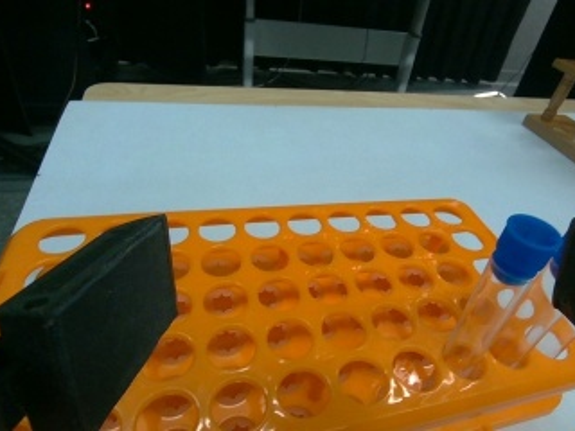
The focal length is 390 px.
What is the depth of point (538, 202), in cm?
36.2
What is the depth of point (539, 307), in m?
0.137
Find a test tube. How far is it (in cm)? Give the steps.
Pixel: (529, 237)
Edge pixels: (478, 284), (516, 307)
Apparent size = √((516 − 478)² + (307 − 284)²) = 44 px
Physical size ≈ 1.4 cm
Distance from the camera = focal length × physical size / apparent size = 390 × 1.4 / 44 = 12.4 cm
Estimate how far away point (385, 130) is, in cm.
43.0
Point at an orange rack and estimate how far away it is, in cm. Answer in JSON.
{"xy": [322, 288], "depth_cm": 18.1}
